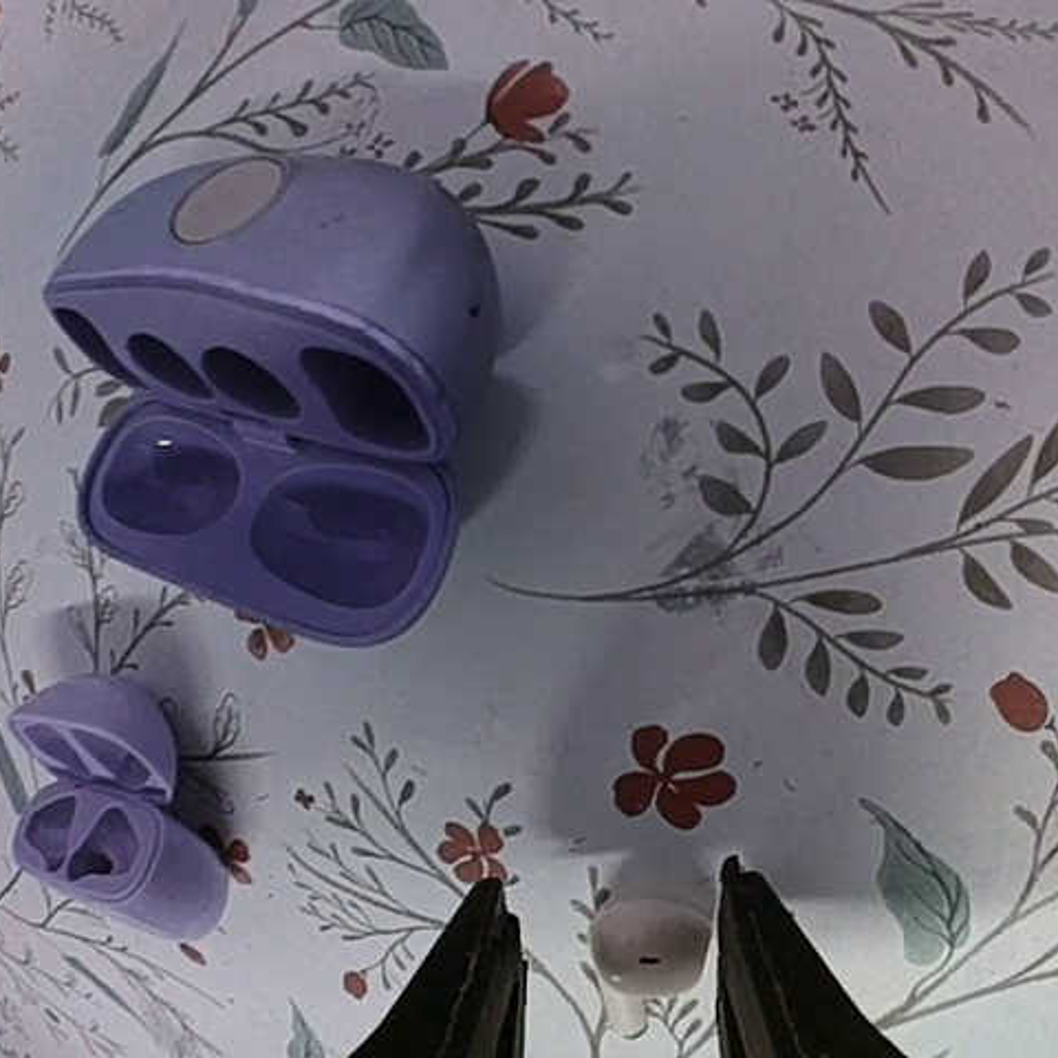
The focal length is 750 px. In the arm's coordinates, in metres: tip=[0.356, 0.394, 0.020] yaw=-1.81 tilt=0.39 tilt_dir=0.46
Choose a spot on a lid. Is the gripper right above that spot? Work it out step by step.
Lid: pixel (98, 728)
Spot straight below the gripper: (624, 891)
Offset right in the image ≈ -0.083 m
Offset up in the image ≈ 0.021 m
Image right, in the arm's axes = (cos(yaw), sin(yaw)) = (cos(-1.81), sin(-1.81)) = (-0.237, -0.972)
Image up, in the arm's axes = (-sin(yaw), cos(yaw)) = (0.972, -0.237)
Move = offset right × image right + offset up × image up = -0.083 × (-0.237, -0.972) + 0.021 × (0.972, -0.237) = (0.040, 0.076) m
Target = tip + move = (0.356, 0.394) + (0.040, 0.076) = (0.396, 0.470) m
Length of the move = √(0.040² + 0.076²) = 0.086 m
Lined up (within 0.02 m)? 0.086 ≥ 0.02, so no
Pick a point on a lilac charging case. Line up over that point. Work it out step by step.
Lilac charging case: pixel (298, 309)
Spot straight below the gripper: (624, 891)
Offset right in the image ≈ -0.022 m
Offset up in the image ≈ 0.077 m
Image right, in the arm's axes = (cos(yaw), sin(yaw)) = (cos(-1.81), sin(-1.81)) = (-0.237, -0.972)
Image up, in the arm's axes = (-sin(yaw), cos(yaw)) = (0.972, -0.237)
Move = offset right × image right + offset up × image up = -0.022 × (-0.237, -0.972) + 0.077 × (0.972, -0.237) = (0.080, 0.003) m
Target = tip + move = (0.356, 0.394) + (0.080, 0.003) = (0.436, 0.397) m
Length of the move = √(0.080² + 0.003²) = 0.080 m
Already lined up (within 0.02 m)? 0.080 ≥ 0.02, so no
